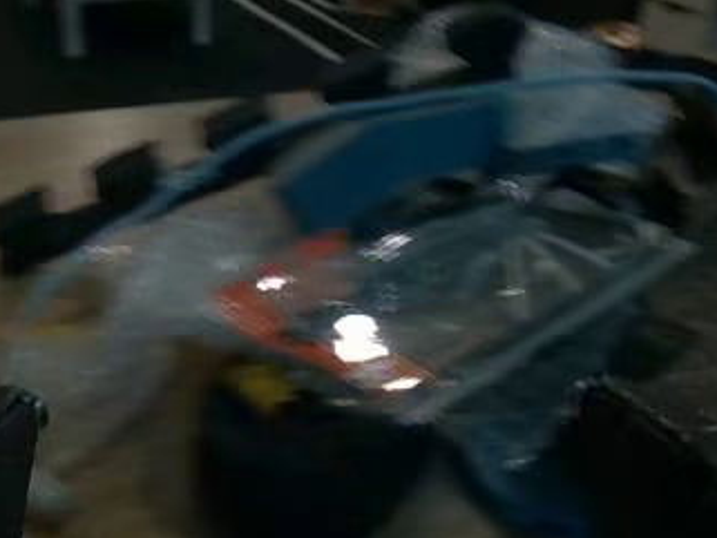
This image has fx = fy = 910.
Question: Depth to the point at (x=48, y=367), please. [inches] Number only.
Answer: 12.3

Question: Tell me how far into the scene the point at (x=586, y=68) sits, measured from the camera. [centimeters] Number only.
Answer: 40.9

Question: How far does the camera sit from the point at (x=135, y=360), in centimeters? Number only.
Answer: 31.3

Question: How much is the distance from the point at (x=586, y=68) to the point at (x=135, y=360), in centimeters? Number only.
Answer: 23.1

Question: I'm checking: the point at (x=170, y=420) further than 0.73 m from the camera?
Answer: Nope.

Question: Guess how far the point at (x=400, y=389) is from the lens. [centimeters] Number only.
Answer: 26.1

